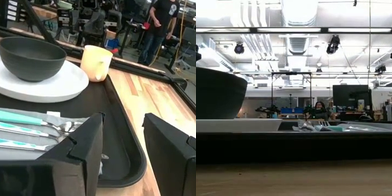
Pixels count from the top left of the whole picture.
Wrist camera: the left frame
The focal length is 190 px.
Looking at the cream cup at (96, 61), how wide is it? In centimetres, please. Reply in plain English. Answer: The estimated width of the cream cup at (96, 61) is 8.5 cm.
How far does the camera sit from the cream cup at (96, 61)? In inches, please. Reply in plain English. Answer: The camera sees the cream cup at (96, 61) at a depth of 20.8 in.
